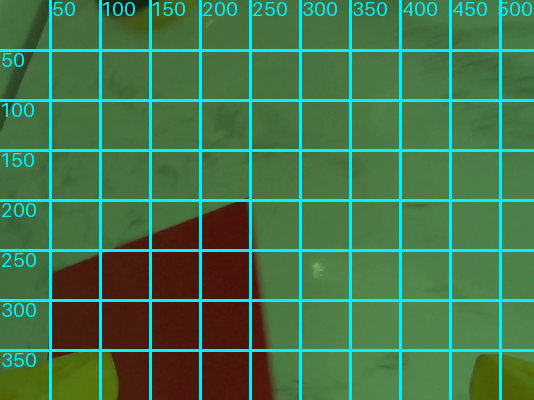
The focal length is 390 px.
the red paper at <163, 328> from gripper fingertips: 172 millimeters.
